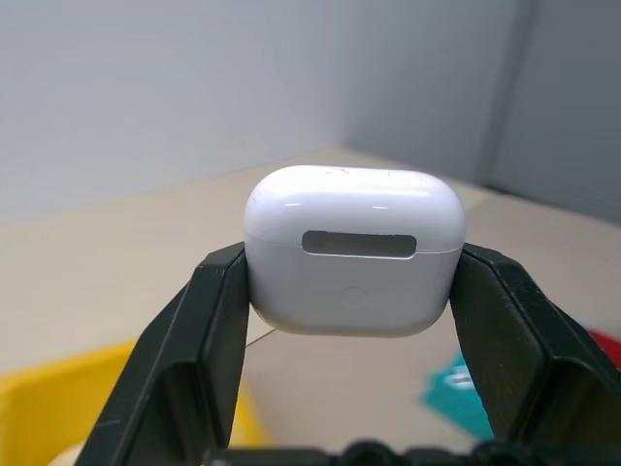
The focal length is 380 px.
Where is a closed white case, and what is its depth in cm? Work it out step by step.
Pixel: (353, 249)
Endpoints: (245, 247), (459, 255)
Span in pixels = sqrt((459 - 245)^2 + (255 - 247)^2) = 214 px
Actual span ≈ 4.7 cm
Depth = focal length * actual span / span in pixels = 380 * 4.7 / 214 = 8.3 cm
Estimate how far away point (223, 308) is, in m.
0.070
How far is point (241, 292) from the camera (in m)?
0.086
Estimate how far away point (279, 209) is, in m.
0.079
